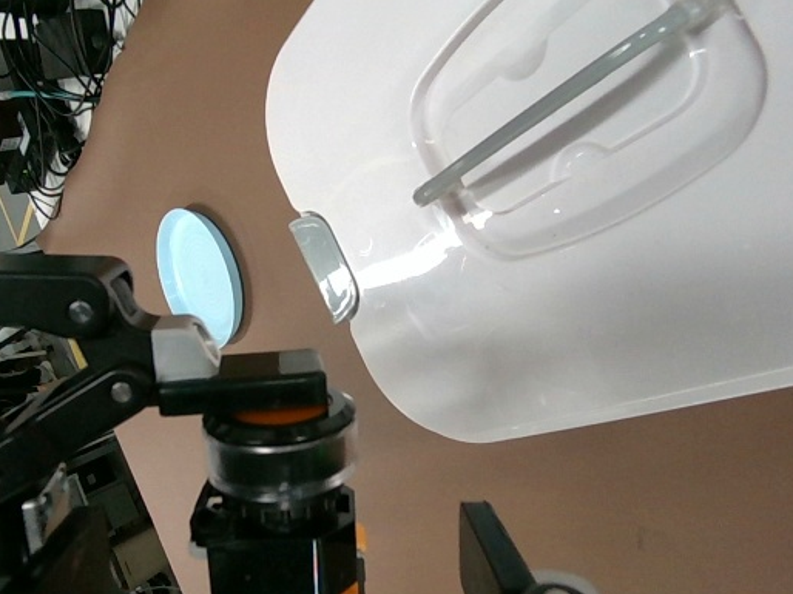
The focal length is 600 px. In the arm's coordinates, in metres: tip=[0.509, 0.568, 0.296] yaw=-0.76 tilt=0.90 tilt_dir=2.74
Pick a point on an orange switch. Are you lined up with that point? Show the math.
Orange switch: at (281, 457)
Where the gripper would land if it went straight down: (557, 348)
Error right in the picture: about -0.015 m
Error up in the picture: about 0.003 m
Picture right, in the arm's axes = (cos(yaw), sin(yaw)) = (cos(-0.76), sin(-0.76)) = (0.725, -0.689)
Picture up, in the arm's axes = (-sin(yaw), cos(yaw)) = (0.689, 0.725)
Move = error right * picture right + error up * picture up = -0.015 * (0.725, -0.689) + 0.003 * (0.689, 0.725) = (-0.009, 0.013) m
New position = tip + move = (0.509, 0.568) + (-0.009, 0.013) = (0.500, 0.581) m
Distance to move = sqrt((-0.009)^2 + 0.013^2) = 0.016 m
Lined up (within 0.02 m)? 0.016 < 0.02, so yes
